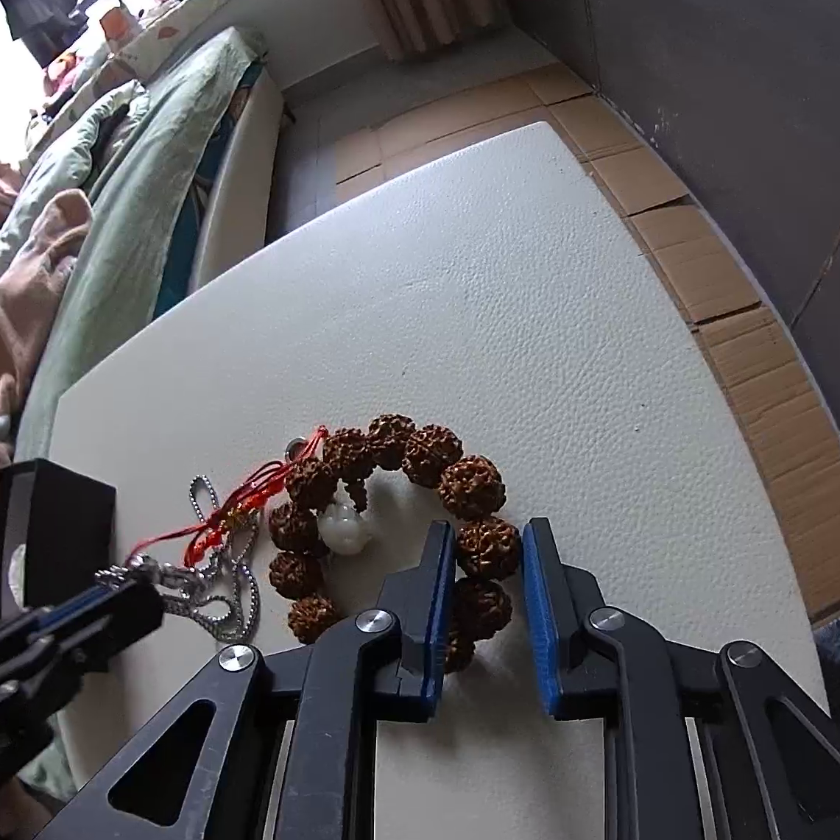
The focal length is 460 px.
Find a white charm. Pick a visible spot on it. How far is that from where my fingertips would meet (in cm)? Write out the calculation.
Where the fingertips would meet: pixel (489, 544), depth ≈ 12.9 cm
White charm: pixel (345, 535), depth ≈ 13.7 cm
Ahead = object depth − fingertip depth = 13.7 − 12.9 = 0.8 cm
Right of the fingertips ≈ -4.6 cm
Down from the fingertips ≈ 0.1 cm
Straight-line distance = √(ahead² + right² + down²) = √(0.8² + (-4.6)² + 0.1²) = 4.7 cm
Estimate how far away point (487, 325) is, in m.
0.169
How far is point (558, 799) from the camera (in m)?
0.103
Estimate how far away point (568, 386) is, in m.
0.152
